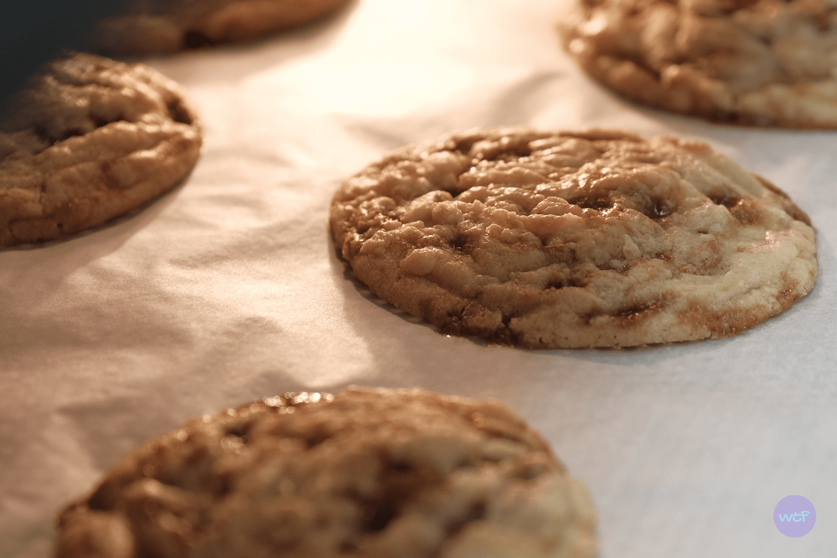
In the real world, how long is the cookie at (575, 238) (cm)? Answer in JSON. Answer: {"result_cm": 8.8}
What is the distance between the camera and the cookie at (575, 238) (cm)? Answer in JSON. Answer: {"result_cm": 19.3}
